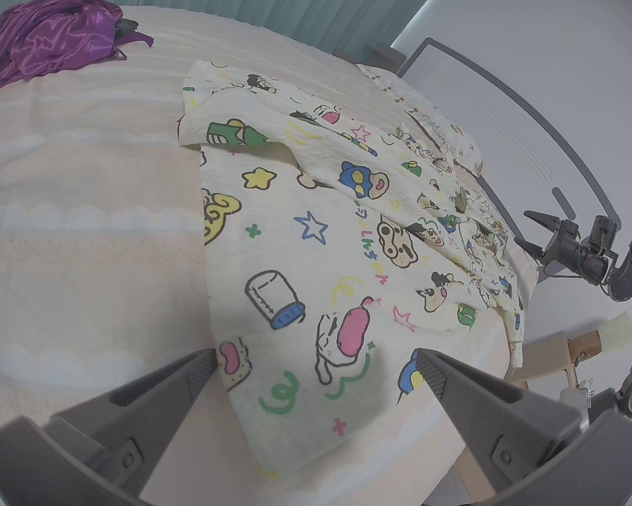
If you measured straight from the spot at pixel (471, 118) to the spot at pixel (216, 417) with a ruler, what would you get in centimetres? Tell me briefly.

Approximately 135.9 cm.

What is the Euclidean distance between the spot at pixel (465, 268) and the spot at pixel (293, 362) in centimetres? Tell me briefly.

Approximately 23.4 cm.

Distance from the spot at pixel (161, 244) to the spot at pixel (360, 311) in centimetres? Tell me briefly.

approx 12.1 cm

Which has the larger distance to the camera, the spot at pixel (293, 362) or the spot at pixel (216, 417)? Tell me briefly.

My answer is the spot at pixel (293, 362).

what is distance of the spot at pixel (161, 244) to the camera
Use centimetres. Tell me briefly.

Somewhere near 9.4 cm.

